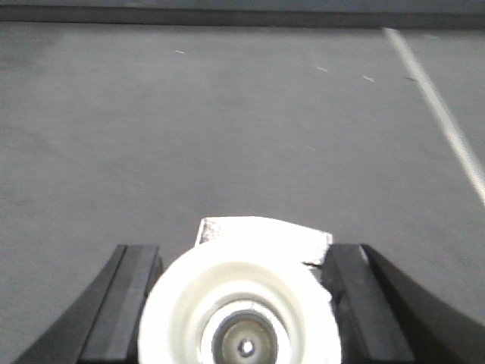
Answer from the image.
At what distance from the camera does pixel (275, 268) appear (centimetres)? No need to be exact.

10

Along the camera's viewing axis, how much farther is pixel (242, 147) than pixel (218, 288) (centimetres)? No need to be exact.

54

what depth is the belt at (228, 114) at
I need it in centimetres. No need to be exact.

70

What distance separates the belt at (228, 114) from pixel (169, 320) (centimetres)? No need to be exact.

63

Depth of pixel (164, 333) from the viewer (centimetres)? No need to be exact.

8

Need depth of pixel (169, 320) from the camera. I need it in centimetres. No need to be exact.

8

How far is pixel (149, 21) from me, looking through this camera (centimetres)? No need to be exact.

92

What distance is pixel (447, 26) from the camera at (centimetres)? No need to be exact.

98

